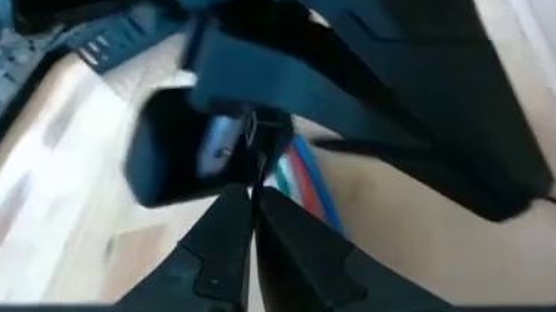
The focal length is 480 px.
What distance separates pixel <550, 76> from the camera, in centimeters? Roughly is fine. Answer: It's roughly 20 centimeters from the lens.
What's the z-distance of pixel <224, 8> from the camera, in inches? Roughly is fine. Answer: 5 inches from the camera.
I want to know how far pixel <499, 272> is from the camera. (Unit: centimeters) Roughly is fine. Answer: Pixel <499, 272> sits about 16 centimeters away.
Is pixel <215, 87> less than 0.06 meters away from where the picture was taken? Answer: nope
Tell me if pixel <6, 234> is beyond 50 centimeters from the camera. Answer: nope
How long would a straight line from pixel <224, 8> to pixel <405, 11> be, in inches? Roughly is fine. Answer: Approximately 2 inches.
